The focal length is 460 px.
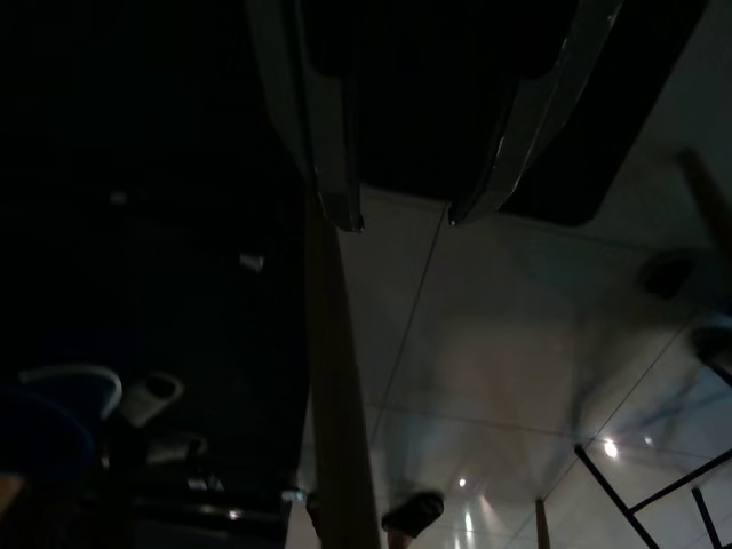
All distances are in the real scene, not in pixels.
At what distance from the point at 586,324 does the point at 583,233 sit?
9.28 inches

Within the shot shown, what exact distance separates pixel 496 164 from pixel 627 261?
96.4 cm

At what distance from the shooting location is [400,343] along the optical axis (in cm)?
103.0

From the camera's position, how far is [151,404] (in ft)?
3.560

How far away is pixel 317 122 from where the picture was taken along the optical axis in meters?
0.073

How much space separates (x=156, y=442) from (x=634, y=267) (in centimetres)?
119.4

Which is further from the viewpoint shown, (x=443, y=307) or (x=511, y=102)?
(x=443, y=307)

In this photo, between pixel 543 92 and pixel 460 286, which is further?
pixel 460 286

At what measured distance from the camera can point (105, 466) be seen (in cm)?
107.7

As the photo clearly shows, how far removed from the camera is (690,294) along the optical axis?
0.951 m

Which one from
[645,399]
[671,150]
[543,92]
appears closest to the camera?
[543,92]

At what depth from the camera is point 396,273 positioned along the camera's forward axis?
36.21 inches

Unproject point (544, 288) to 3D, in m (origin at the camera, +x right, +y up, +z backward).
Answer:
(0.371, -0.014, -0.944)

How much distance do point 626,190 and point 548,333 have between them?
346mm

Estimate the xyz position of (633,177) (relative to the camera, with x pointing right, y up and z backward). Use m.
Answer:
(0.479, 0.186, -0.813)

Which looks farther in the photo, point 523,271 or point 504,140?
point 523,271

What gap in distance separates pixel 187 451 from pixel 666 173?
1.271 meters

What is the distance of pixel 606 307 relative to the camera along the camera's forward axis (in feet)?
3.190

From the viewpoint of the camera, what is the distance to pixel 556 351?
1052 mm

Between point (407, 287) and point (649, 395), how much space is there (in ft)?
2.358

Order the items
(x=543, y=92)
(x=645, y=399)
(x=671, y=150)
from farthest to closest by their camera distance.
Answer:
(x=645, y=399) → (x=671, y=150) → (x=543, y=92)

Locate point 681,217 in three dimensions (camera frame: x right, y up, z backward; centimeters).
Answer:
(59.7, 12.1, -85.7)

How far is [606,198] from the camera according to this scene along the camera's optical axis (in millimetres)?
836
